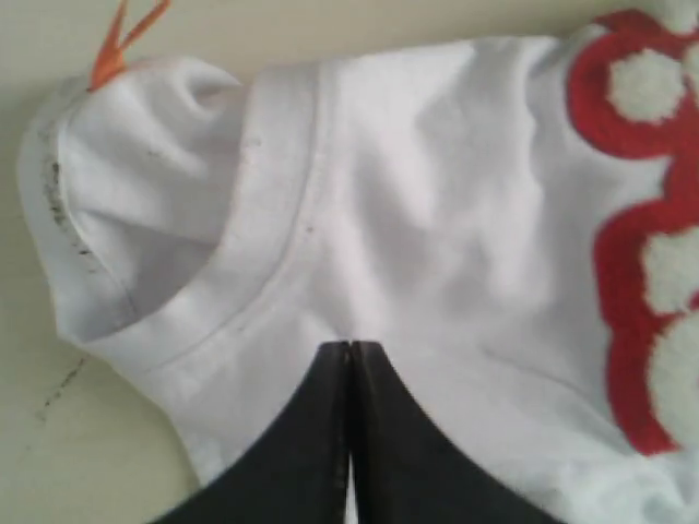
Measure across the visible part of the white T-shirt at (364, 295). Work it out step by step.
True size ≈ 20.0 cm
Endpoints: (58, 318), (595, 278)
Size in pixels = √((595 - 58)² + (318 - 278)²) = 538 px
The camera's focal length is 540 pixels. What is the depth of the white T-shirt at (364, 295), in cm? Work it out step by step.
Distance from the camera = focal length × true size / size in pixels = 540 × 20.0 / 538 = 20.1 cm
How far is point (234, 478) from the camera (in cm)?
6.8
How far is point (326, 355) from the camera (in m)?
0.11
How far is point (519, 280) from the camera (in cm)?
20.3
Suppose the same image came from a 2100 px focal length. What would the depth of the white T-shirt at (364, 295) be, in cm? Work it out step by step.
Distance from the camera = focal length × true size / size in pixels = 2100 × 20.0 / 538 = 78.1 cm
